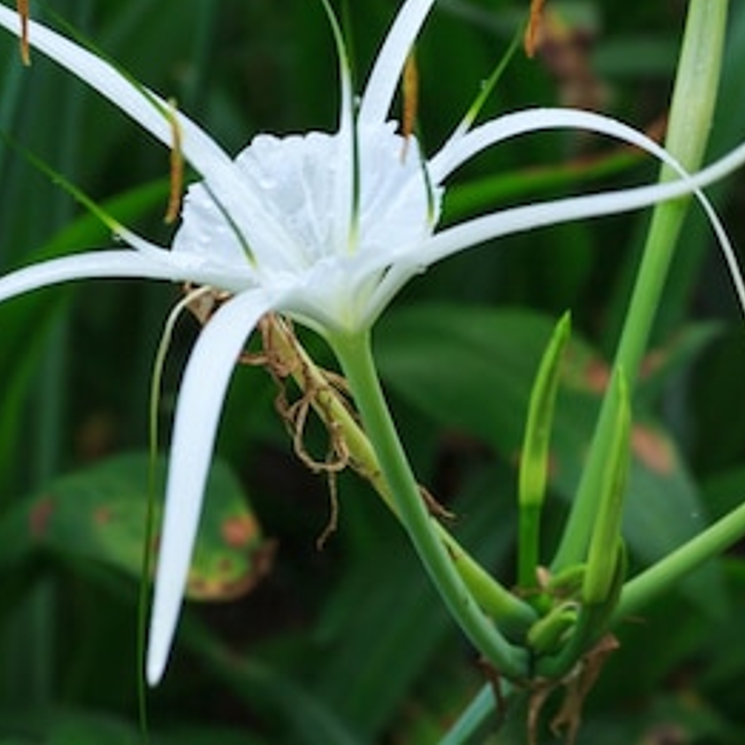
How much jaw opening does the flower center cup require in inches?
Answer:
about 1.8 inches
Which is the far one, the flower center cup or the white flower petal at <195, 463>?
Answer:
the flower center cup
